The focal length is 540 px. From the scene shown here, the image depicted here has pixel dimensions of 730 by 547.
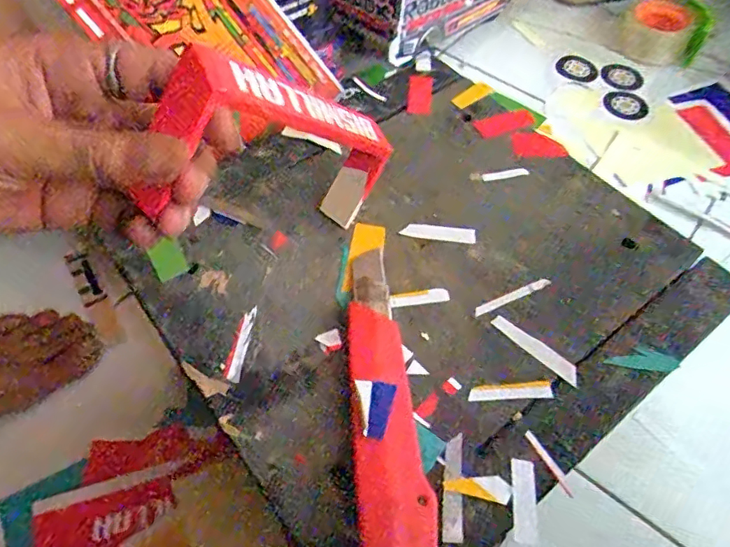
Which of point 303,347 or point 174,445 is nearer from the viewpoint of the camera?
point 303,347

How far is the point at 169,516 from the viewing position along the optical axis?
421 mm

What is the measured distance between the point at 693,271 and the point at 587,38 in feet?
2.03

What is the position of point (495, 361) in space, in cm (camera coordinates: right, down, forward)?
(6.8, 4.6, 28.2)

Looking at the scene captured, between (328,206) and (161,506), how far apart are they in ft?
0.91

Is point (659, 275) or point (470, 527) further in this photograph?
point (659, 275)

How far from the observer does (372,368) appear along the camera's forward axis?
0.27m

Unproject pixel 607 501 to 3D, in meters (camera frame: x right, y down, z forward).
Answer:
(0.195, 0.183, 0.434)

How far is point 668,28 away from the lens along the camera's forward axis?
0.73 m

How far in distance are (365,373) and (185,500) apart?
0.823 feet

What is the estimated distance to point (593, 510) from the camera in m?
0.43

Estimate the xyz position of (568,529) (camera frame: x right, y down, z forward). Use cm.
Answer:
(16.1, 20.2, 42.7)

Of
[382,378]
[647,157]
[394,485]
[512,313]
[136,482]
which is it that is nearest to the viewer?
[394,485]

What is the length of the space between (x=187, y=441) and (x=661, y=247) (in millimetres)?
380

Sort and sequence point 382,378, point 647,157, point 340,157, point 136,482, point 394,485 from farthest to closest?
point 647,157 → point 136,482 → point 340,157 → point 382,378 → point 394,485

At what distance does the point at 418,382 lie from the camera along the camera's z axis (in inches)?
10.71

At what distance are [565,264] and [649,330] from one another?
56 millimetres

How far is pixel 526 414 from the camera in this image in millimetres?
265

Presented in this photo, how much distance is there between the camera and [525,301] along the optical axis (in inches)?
11.86

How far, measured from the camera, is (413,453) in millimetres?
248

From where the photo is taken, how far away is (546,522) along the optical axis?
43.2 cm

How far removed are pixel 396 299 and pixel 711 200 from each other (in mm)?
499

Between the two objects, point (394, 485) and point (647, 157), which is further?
point (647, 157)
